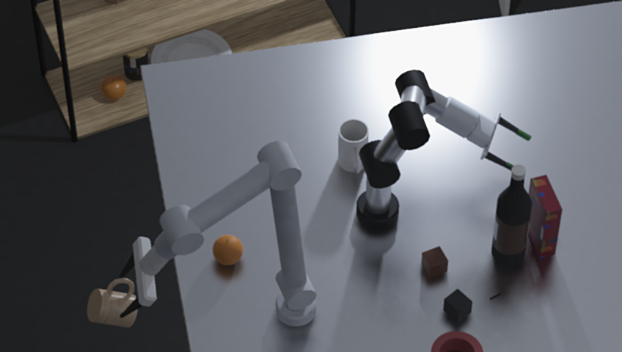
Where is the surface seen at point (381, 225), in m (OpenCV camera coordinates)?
(0.157, 0.111, 4.922)

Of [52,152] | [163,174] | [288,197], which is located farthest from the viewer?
[52,152]

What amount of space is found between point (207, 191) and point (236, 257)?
8.87 inches

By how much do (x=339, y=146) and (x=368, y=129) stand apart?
8.0 cm

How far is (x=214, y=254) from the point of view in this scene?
190.94 inches

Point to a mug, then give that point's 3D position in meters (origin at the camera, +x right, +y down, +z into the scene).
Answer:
(111, 305), at (-0.409, 0.266, 4.496)

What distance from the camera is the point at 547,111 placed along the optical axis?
5146 mm

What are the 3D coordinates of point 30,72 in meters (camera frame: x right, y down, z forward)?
(-0.813, -0.299, 6.345)

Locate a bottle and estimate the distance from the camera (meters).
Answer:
(512, 220), 4.745 meters

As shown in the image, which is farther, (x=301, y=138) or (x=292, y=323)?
(x=301, y=138)

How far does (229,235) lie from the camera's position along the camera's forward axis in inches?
191.23

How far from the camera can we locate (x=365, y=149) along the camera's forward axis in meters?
4.811

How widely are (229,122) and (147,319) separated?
2.965ft

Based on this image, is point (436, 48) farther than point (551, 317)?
Yes

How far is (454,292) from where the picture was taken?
4.781m

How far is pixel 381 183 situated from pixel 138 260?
64.9 centimetres

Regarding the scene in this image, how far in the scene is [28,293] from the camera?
5880mm

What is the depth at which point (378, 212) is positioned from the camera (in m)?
4.916

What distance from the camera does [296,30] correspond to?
253.19 inches
